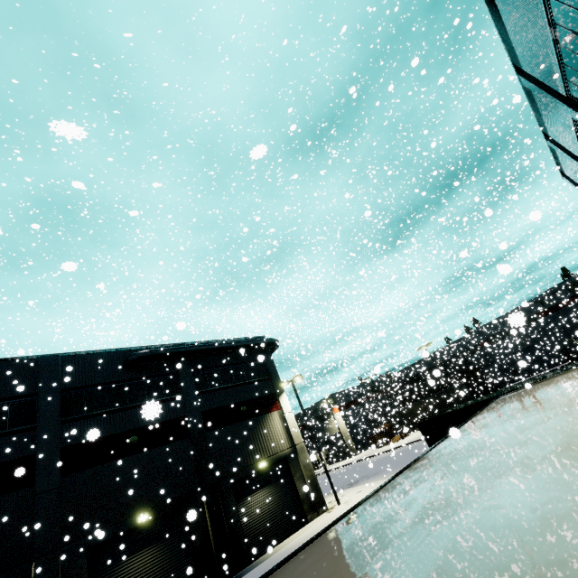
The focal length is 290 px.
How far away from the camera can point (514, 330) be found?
23.3ft

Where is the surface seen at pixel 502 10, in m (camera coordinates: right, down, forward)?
(7.71, -10.06, 10.44)

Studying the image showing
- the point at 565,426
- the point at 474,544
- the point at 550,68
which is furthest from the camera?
the point at 550,68

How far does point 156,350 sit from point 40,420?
22.8ft

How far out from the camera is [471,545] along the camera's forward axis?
153 cm

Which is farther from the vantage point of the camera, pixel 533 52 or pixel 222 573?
pixel 222 573

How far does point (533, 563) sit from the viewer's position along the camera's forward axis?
48.0 inches

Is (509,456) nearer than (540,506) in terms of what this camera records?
No

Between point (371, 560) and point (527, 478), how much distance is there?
1.23 metres

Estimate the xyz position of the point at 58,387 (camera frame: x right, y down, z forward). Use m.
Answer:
(-13.71, 5.88, 17.17)

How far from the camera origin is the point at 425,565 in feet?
5.06

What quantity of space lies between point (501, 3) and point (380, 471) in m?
33.9

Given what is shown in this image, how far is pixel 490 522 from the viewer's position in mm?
1676

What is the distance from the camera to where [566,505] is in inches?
59.6

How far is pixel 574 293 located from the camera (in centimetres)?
4675

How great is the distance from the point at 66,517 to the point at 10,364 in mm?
8975

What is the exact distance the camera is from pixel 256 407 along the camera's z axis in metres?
23.9

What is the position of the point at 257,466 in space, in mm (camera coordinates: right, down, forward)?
(-2276, 12962, 21109)

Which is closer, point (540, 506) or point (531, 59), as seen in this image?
point (540, 506)

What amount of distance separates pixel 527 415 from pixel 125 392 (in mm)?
21557

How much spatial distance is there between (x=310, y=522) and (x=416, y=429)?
31942 millimetres

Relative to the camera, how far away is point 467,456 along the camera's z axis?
322 centimetres

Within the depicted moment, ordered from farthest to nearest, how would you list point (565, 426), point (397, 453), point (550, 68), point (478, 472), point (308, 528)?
point (397, 453) → point (308, 528) → point (550, 68) → point (565, 426) → point (478, 472)
